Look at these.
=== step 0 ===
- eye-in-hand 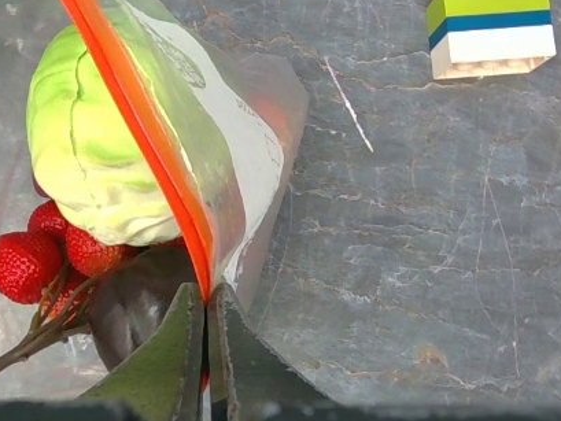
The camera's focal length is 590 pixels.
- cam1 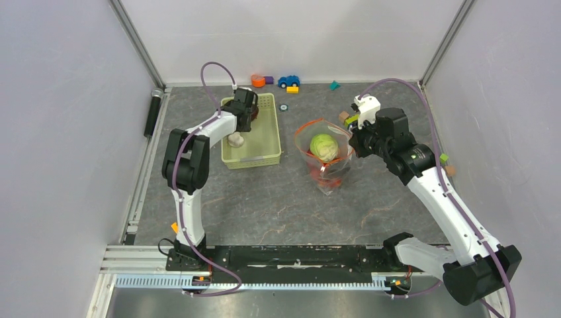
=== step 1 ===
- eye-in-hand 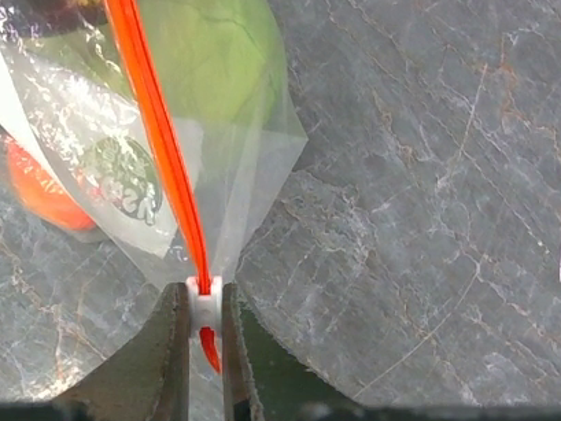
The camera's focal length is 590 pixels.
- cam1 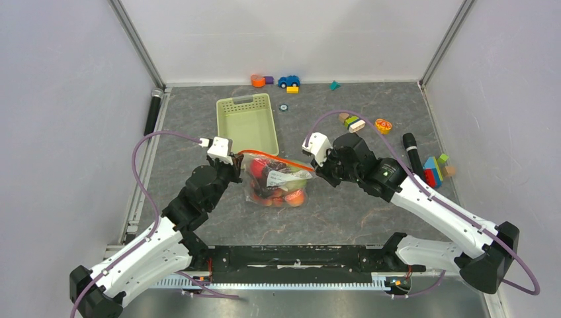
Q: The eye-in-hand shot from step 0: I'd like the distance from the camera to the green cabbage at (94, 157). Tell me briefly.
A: Estimated at 8.3 in.
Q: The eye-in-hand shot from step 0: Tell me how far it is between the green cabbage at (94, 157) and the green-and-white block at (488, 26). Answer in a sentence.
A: I get 10.5 in.
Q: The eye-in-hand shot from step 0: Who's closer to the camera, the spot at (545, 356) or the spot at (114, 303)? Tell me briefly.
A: The spot at (114, 303), I think.
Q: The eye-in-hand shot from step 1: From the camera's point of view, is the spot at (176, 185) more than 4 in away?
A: yes
